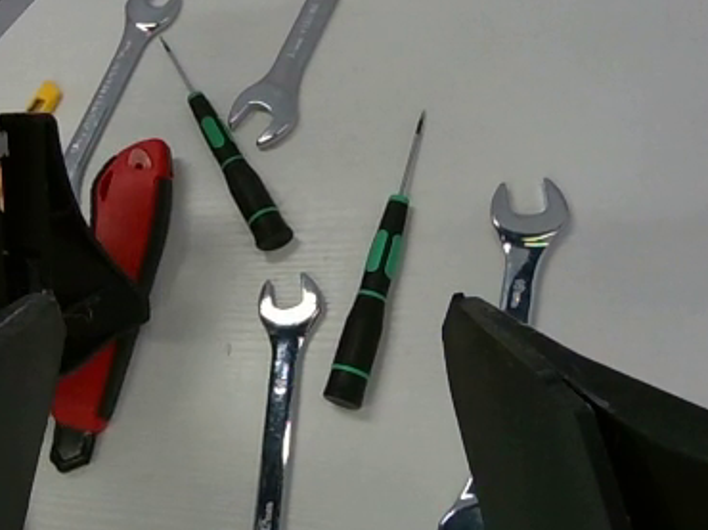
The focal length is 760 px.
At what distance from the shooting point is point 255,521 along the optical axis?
0.312 m

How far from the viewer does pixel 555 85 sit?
36.3cm

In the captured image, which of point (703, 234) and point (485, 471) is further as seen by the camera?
point (703, 234)

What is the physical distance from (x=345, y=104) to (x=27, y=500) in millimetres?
281

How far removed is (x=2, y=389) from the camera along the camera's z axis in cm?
11.2

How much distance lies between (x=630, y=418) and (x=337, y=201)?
10.82 inches

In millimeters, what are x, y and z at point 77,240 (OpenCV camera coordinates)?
(-105, -9, 277)

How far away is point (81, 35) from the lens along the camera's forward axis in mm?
409

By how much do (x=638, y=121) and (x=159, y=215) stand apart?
223mm

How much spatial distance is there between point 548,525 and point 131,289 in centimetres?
24.8

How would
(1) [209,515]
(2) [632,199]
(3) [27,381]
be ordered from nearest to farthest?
(3) [27,381]
(1) [209,515]
(2) [632,199]

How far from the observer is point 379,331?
0.326 meters

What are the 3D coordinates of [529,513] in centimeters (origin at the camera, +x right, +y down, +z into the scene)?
(2.3, 3.3, 10.9)

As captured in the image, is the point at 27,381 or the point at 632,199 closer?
the point at 27,381

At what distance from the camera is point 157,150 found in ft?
1.186

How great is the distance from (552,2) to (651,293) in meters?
0.151

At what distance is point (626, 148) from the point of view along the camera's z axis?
0.349 m

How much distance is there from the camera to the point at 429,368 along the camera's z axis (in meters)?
0.327

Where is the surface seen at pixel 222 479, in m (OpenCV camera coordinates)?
(-0.056, 0.090, 0.321)

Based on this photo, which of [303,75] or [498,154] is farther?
[303,75]

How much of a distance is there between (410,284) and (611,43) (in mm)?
151

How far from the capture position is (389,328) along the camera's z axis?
335mm

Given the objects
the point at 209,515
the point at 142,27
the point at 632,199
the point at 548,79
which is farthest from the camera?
the point at 142,27
